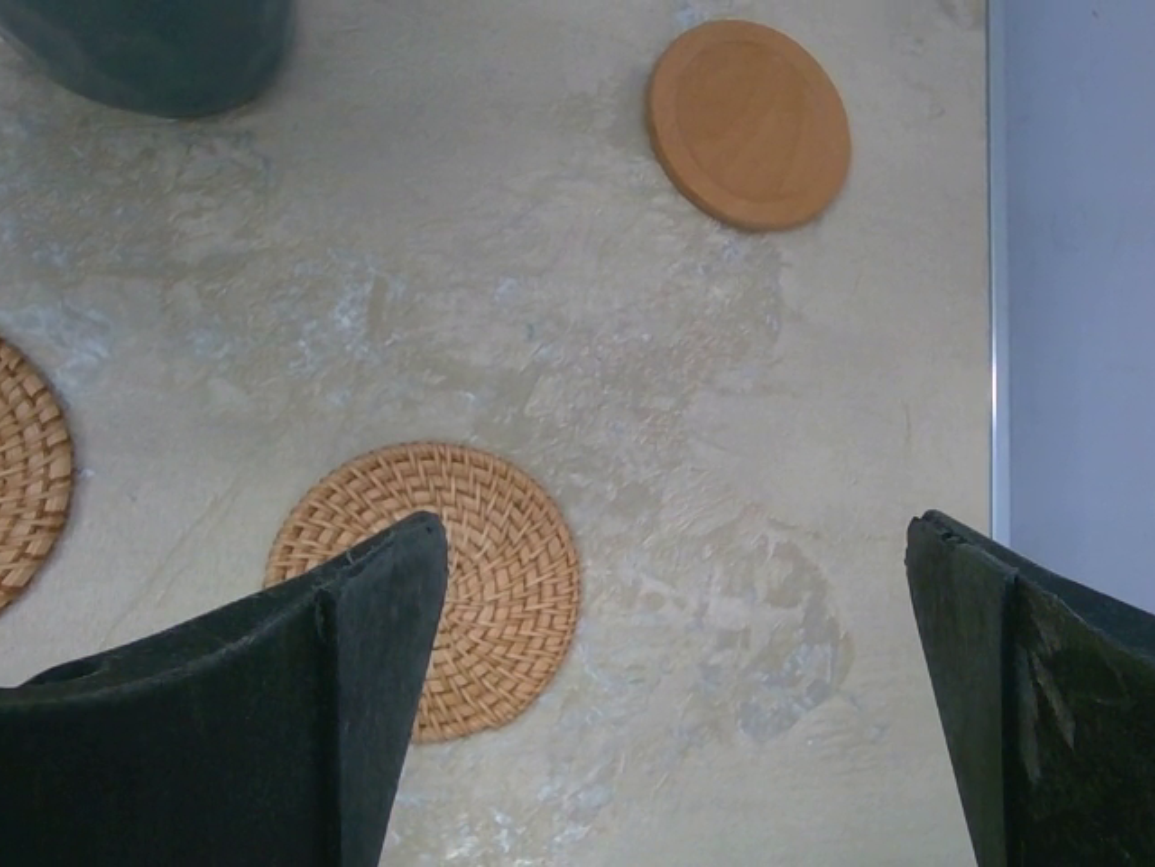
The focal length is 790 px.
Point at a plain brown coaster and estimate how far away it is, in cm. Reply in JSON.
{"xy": [746, 109], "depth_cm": 31.9}
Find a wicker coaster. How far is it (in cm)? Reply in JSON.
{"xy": [513, 591], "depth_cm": 26.4}
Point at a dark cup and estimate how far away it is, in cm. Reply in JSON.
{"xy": [210, 71], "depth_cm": 23.4}
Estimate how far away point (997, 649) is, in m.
0.11
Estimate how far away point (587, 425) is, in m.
0.29
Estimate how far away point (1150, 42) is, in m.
0.34
